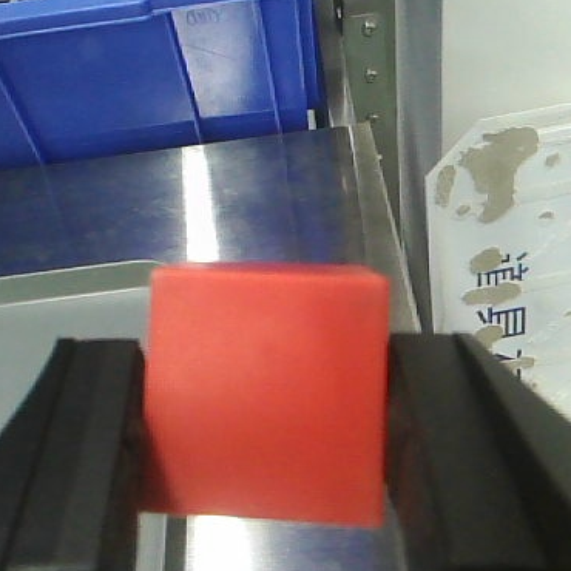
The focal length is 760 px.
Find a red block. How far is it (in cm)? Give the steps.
Location: (267, 361)
Endpoints: (262, 517), (268, 264)
Size in pixels = √((268 − 262)² + (517 − 264)²) = 253 px
Physical size ≈ 3.6 cm
Depth = focal length × physical size ÷ size in pixels = 760 × 3.6 ÷ 253 = 10.8 cm
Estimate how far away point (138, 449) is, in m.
0.10
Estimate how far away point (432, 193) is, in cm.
87.4
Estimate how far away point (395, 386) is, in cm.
10.8
